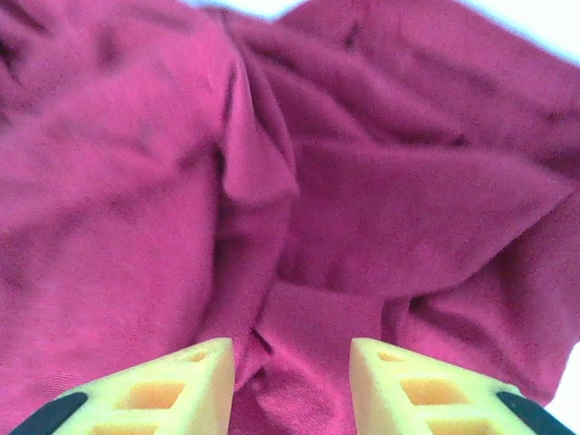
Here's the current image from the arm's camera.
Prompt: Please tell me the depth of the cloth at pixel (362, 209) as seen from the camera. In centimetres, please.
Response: 15.1 centimetres

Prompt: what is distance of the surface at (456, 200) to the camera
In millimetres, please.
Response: 140 millimetres

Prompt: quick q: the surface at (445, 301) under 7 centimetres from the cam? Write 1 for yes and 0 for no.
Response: 0

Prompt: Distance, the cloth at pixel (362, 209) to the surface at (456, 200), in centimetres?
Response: 3.7 centimetres

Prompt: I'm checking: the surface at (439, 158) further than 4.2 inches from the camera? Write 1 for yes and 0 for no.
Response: 1

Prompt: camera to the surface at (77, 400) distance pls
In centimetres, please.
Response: 6.2 centimetres

